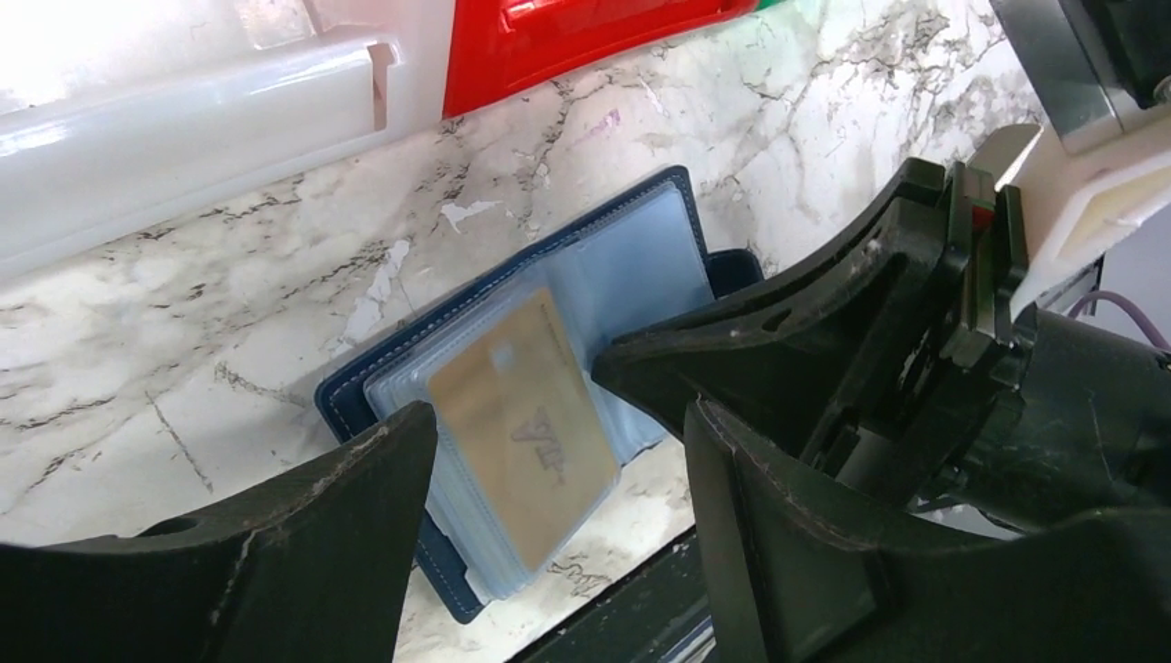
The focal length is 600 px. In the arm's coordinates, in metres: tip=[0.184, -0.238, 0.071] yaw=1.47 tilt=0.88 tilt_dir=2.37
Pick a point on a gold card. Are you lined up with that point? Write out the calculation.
Gold card: at (510, 397)
Spot straight below the gripper: (481, 375)
Offset right in the picture ≈ 0.011 m
Offset up in the picture ≈ -0.009 m
Picture right, in the arm's axes = (cos(yaw), sin(yaw)) = (cos(1.47), sin(1.47)) = (0.101, 0.995)
Picture up, in the arm's axes = (-sin(yaw), cos(yaw)) = (-0.995, 0.101)
Move = offset right × picture right + offset up × picture up = 0.011 × (0.101, 0.995) + (-0.009) × (-0.995, 0.101) = (0.010, 0.010) m
New position = tip + move = (0.184, -0.238) + (0.010, 0.010) = (0.194, -0.228) m
Length of the move = √(0.010² + 0.010²) = 0.014 m
Lined up (within 0.02 m)? 0.014 < 0.02, so yes
